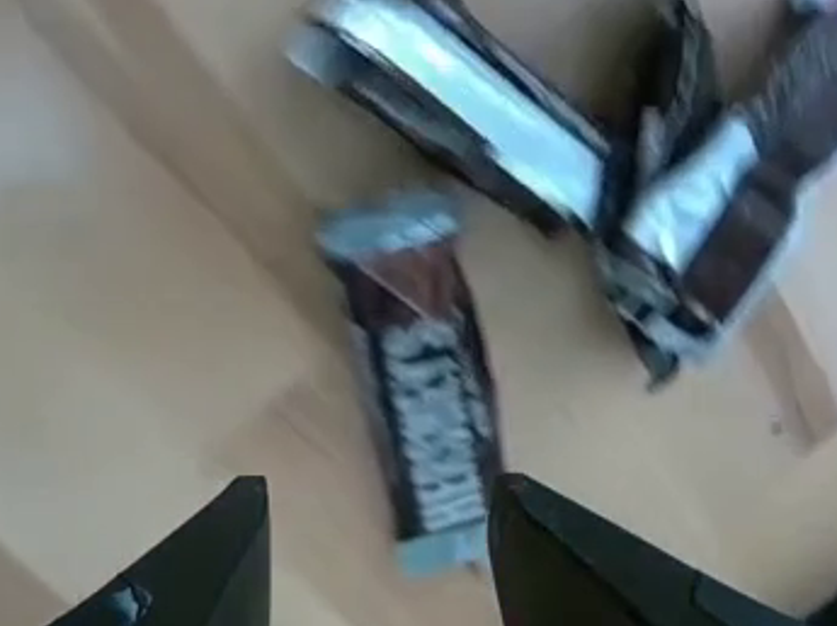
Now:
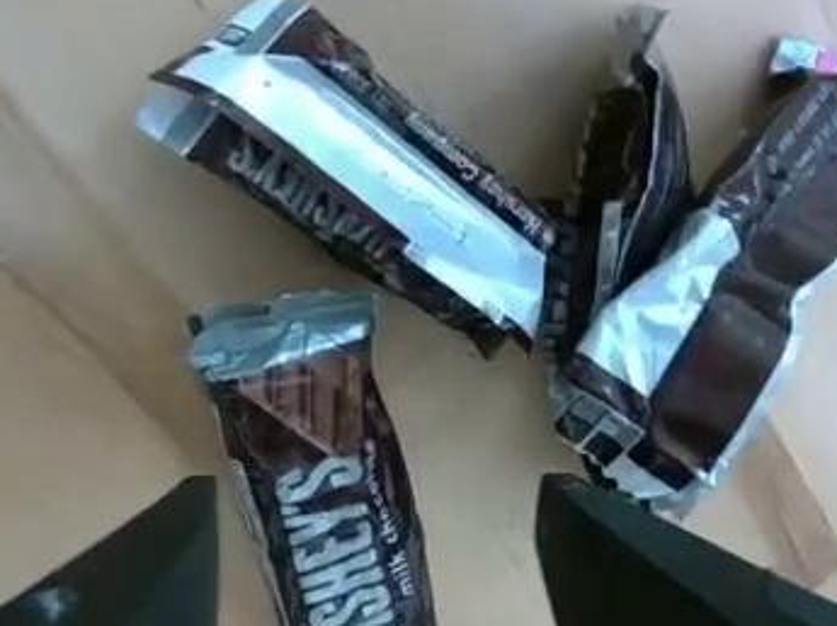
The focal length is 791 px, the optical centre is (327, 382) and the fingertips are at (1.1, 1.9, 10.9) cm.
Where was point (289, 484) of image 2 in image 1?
[392, 340]
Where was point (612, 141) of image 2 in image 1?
[653, 64]
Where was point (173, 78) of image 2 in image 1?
[319, 21]
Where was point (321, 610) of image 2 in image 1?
[415, 444]
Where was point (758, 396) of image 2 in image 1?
[765, 268]
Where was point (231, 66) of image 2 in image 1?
[363, 14]
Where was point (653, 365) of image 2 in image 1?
[682, 244]
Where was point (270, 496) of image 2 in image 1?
[377, 349]
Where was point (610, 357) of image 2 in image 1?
[649, 239]
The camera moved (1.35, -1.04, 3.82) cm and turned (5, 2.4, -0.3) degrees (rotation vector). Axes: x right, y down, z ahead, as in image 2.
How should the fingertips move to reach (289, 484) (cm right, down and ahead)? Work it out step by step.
In image 1: (392, 340)
Lens distortion: small
Corrected for the turn = (392, 340) rotated by (-5, -2.4, 0.3) degrees = (359, 409)
Shift in y = 409 - 484 = -75 px
Pixels from centre = 409 - 382 = 27 px
Depth = (focal length * move down - pixels from centre * move ahead) / shift = (791 * (-1.04) - 27 * 3.82) / (-75) = (-822.64 - 103.14) / (-75) = -925.78 / (-75) = 12.3 cm
Right of the camera = (x - centre x) * depth / focal length = (289 - 327) * 12.3 / 791 = -0.6 cm
Down from the camera = (y - centre y) * depth / focal length = (484 - 382) * 12.3 / 791 = 1.6 cm
Offset = (right, down, depth) - fingertips = (-0.6, 1.6, 12.3) - (1.1, 1.9, 10.9) = (-1.7, -0.3, 1.4) cm
Would closing now pinch that exact spot? maybe
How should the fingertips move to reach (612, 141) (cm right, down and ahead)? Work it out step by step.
In image 1: (653, 64)
Lens distortion: small
Corrected for the turn = (653, 64) rotated by (-5, -2.4, 0.3) degrees = (607, 147)
Shift in y = 147 - 141 = 6 px, too small to triangulate
Depth ~ 11.7 cm
Right of the camera = (x - centre x) * depth / focal length = (612 - 327) * 11.7 / 791 = 4.2 cm
Down from the camera = (y - centre y) * depth / focal length = (141 - 382) * 11.7 / 791 = -3.6 cm
Offset = (right, down, depth) - fingertips = (4.2, -3.6, 11.7) - (1.1, 1.9, 10.9) = (3.1, -5.5, 0.8) cm
Would closing now pinch that exact spot? no
